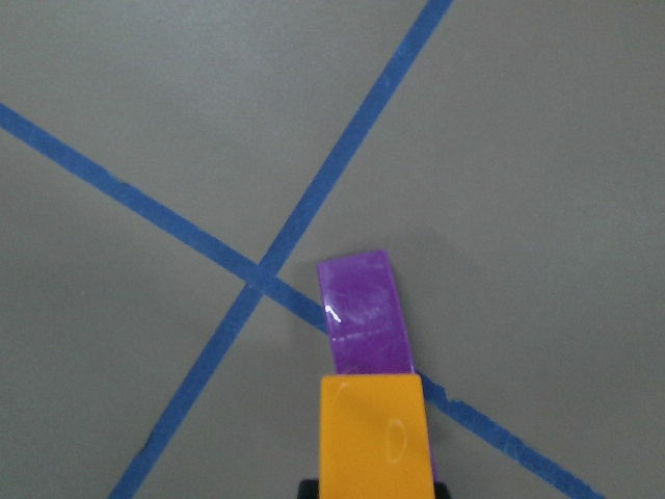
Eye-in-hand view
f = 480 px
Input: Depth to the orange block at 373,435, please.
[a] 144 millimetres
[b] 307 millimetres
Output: a
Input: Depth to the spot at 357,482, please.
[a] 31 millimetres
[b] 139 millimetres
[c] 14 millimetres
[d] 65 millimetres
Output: b
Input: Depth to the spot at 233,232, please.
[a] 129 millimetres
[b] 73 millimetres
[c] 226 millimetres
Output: c
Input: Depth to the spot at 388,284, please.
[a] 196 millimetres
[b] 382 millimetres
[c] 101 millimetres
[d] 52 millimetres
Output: a
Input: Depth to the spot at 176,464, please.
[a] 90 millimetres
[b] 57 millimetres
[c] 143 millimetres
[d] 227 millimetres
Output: d
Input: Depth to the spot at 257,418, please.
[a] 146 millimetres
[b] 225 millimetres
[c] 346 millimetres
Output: b
